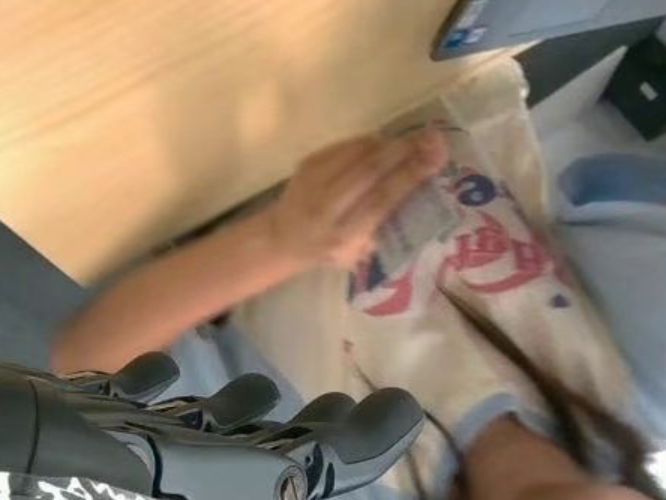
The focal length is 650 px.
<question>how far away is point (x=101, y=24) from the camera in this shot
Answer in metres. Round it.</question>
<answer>0.33</answer>
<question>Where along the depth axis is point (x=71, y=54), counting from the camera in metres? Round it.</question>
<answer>0.34</answer>
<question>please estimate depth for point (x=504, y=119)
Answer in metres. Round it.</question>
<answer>0.63</answer>
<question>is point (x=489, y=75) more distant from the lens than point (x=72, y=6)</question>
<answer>Yes</answer>
